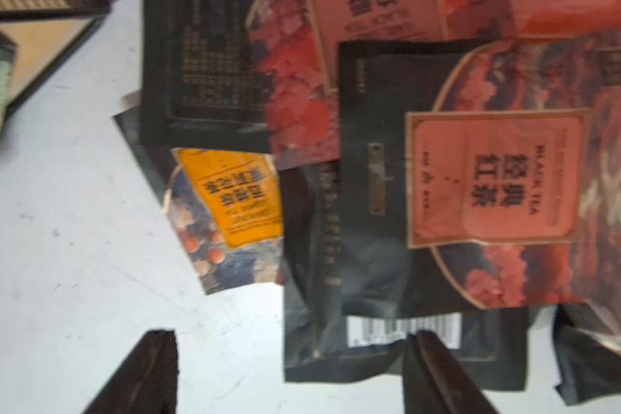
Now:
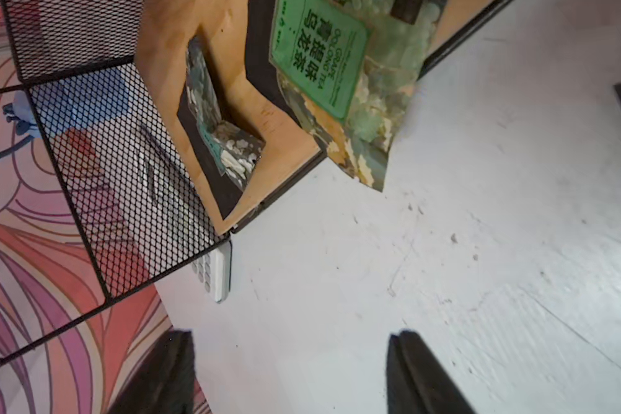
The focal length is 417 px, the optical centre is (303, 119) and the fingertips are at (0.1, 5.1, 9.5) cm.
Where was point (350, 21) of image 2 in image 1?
out of view
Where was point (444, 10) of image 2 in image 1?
[14, 66]
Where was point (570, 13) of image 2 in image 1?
[96, 75]
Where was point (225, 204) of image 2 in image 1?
out of view
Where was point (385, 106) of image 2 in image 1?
out of view
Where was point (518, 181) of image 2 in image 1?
[87, 181]
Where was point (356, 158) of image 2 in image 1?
out of view
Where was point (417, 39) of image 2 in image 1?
out of view
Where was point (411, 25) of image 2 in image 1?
out of view
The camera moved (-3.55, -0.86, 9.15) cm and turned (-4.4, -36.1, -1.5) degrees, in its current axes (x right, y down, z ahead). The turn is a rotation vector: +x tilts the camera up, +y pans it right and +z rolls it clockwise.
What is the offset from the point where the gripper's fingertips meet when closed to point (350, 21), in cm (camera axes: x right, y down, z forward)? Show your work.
In image 1: out of view, so can't triangulate
Depth: about 14.4 cm
Right of the camera: about 1.6 cm
Down from the camera: about -3.2 cm
Offset = (right, down, depth) - fingertips = (1.6, -3.2, 14.4) - (0.1, 5.1, 9.5) = (1.5, -8.3, 4.9) cm
Between the fingers? no
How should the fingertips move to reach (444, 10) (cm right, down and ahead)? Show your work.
In image 1: (14, 66)
Lens distortion: small
With the camera's turn undone = (14, 66) rotated by (4.4, 36.1, 1.5) degrees = (313, 41)
Shift in x = 313 - 444 = -131 px
Pixels from centre = 313 - 303 = 10 px
Depth = (focal length * move right - pixels from centre * move ahead) / shift = (417 * (-3.55) - 10 * 9.15) / (-131) = (-1480.35 - 91.5) / (-131) = -1571.85 / (-131) = 12.0 cm
Right of the camera = (x - centre x) * depth / focal length = (444 - 303) * 12.0 / 417 = 4.1 cm
Down from the camera = (y - centre y) * depth / focal length = (10 - 119) * 12.0 / 417 = -3.1 cm
Offset = (right, down, depth) - fingertips = (4.1, -3.1, 12.0) - (0.1, 5.1, 9.5) = (4.0, -8.2, 2.5) cm
Between the fingers? no
